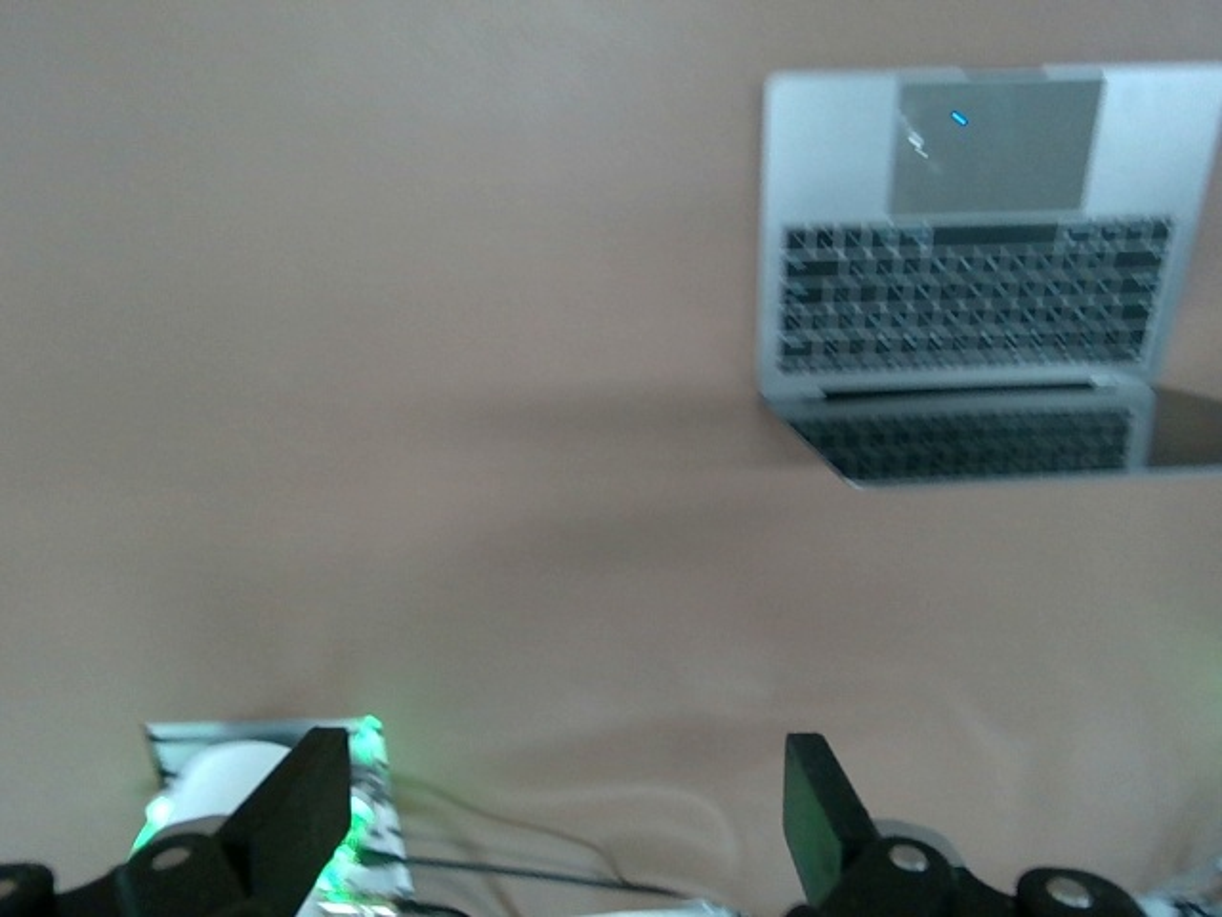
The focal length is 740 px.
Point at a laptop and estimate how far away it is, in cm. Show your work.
Position in the image: (963, 289)
Edges: (759, 278), (1185, 273)
Apparent span = sqrt((1185 - 759)^2 + (278 - 273)^2) = 426 px
Real span: about 30.4 cm
Depth = focal length * real span / apparent span = 740 * 30.4 / 426 = 52.8 cm
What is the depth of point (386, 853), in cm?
68.1
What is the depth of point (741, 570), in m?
0.592
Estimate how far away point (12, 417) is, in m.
0.521
